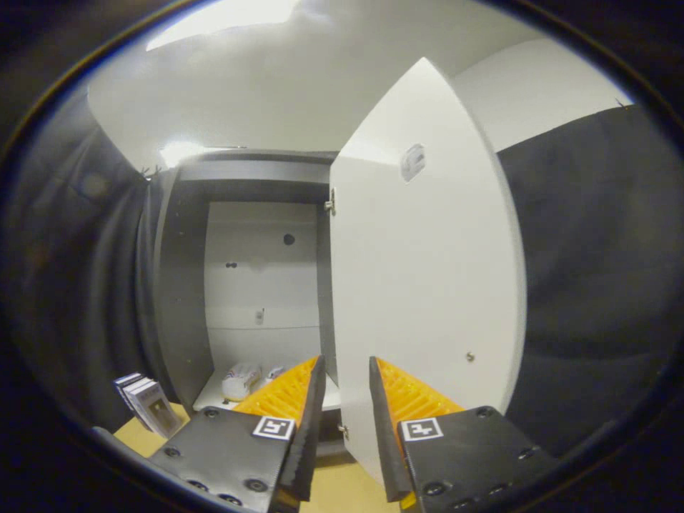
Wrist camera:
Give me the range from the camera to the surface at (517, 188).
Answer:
I'd estimate 75.5 centimeters.
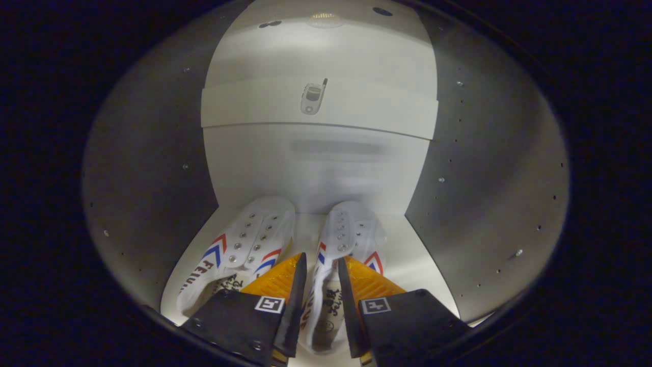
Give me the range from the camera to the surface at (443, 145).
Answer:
I'd estimate 17.7 centimeters.
